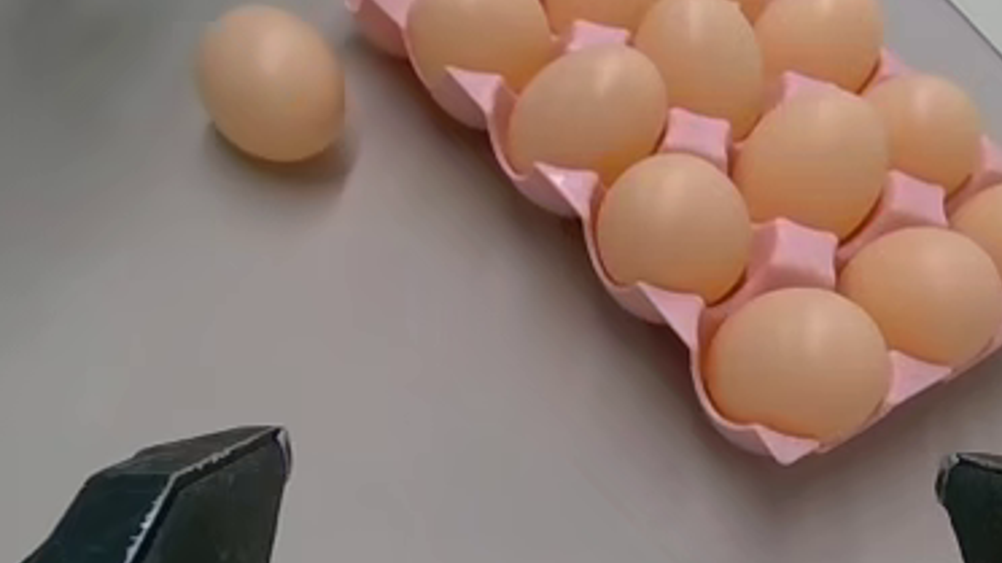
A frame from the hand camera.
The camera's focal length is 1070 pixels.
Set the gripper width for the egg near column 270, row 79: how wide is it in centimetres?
roughly 4.1 cm
